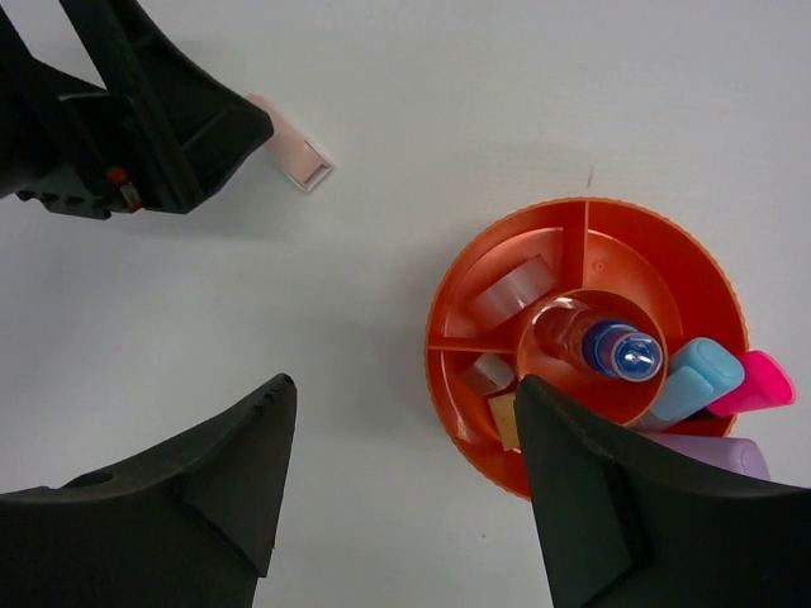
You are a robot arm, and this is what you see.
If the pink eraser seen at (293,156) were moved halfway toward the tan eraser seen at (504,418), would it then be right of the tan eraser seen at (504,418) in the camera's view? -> no
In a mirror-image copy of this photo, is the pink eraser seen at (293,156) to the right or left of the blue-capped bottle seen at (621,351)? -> right
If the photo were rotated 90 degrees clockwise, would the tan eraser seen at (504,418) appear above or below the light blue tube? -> above
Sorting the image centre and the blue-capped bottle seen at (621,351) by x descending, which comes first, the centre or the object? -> the object
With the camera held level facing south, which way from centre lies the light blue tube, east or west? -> west
